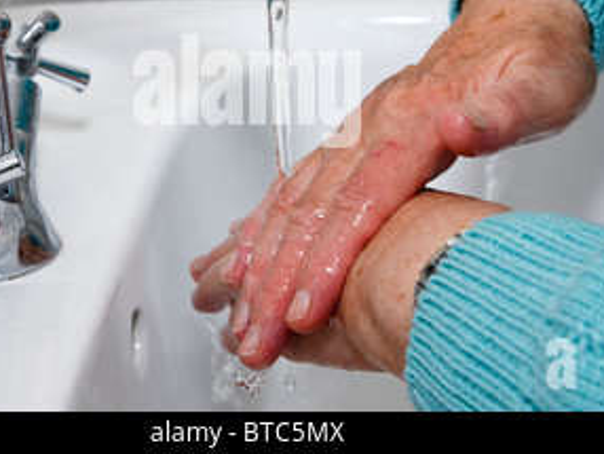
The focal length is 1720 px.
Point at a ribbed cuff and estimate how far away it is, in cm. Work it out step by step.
Pixel: (495, 311)
Edge pixels: (429, 408), (560, 216)
Span in the image = √((560 − 429)² + (408 − 216)²) = 232 px
True span ≈ 8.4 cm
Distance = focal length × true span ÷ span in the image = 1720 × 8.4 ÷ 232 = 62.3 cm
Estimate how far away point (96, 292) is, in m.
0.709
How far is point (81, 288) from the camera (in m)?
0.712
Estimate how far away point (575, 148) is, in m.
0.923
